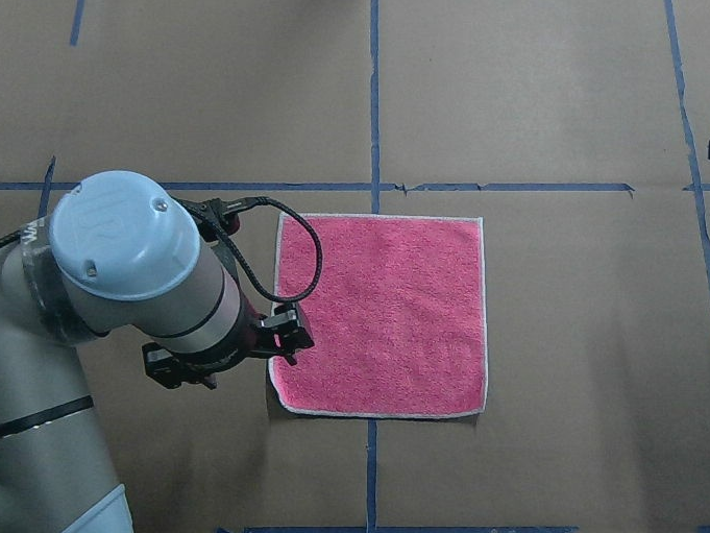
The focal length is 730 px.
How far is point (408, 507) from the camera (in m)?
0.762
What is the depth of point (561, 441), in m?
0.790
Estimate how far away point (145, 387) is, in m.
0.808
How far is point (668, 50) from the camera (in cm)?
97.4
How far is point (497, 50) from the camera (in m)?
0.973
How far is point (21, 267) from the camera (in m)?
0.438
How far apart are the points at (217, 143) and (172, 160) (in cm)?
5.9
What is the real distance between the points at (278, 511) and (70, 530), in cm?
34.8
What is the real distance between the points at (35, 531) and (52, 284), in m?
0.146
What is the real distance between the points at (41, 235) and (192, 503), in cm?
40.9
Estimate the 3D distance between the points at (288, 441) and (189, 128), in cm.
41.7
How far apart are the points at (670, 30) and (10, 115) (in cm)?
87.3
